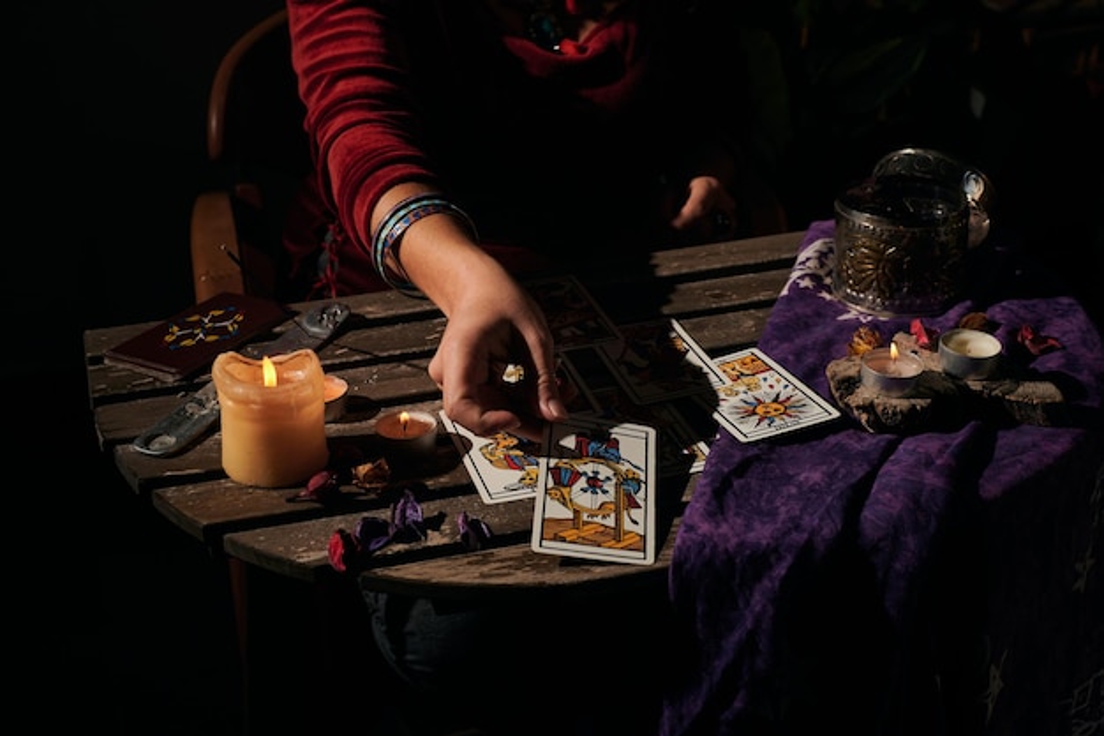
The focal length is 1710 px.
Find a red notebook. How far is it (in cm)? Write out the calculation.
Position in the image: (198, 336)
Edge pixels: (110, 364), (281, 306)
Size in the image = √((281 − 110)² + (364 − 306)²) = 181 px
Physical size ≈ 12.2 cm
Depth = focal length × physical size ÷ size in the image = 1710 × 12.2 ÷ 181 = 115.3 cm
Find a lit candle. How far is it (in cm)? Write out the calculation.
Position in the image: (272, 417)
Edge pixels: (263, 359), (281, 486)
Size in the image = √((281 − 263)² + (486 − 359)²) = 128 px
Physical size ≈ 7.4 cm
Depth = focal length × physical size ÷ size in the image = 1710 × 7.4 ÷ 128 = 98.9 cm
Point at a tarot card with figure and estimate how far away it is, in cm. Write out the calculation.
Position in the image: (598, 493)
Edge pixels: (593, 558), (604, 420)
Size in the image = √((604 − 593)² + (558 − 420)²) = 138 px
Physical size ≈ 7.9 cm
Depth = focal length × physical size ÷ size in the image = 1710 × 7.9 ÷ 138 = 97.9 cm
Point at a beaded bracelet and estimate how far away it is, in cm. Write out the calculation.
Position in the image: (399, 228)
Edge pixels: (376, 270), (441, 198)
Size in the image = √((441 − 376)² + (270 − 198)²) = 97 px
Physical size ≈ 6.5 cm
Depth = focal length × physical size ÷ size in the image = 1710 × 6.5 ÷ 97 = 114.6 cm
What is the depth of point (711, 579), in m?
0.940
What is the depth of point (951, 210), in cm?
112.8
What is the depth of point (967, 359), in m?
1.038
